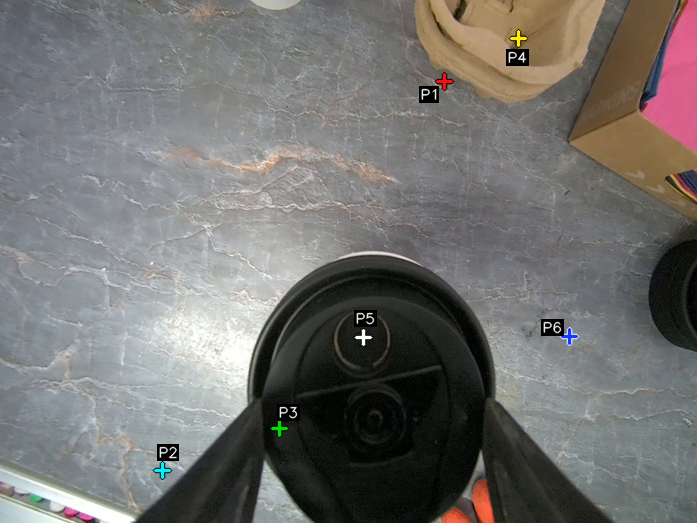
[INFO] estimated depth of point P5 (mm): 92
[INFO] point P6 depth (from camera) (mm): 235
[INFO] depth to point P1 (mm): 224
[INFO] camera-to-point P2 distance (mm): 240
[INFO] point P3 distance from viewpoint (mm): 93
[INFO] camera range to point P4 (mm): 202
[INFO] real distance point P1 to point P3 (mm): 244
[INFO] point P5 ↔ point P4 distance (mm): 240
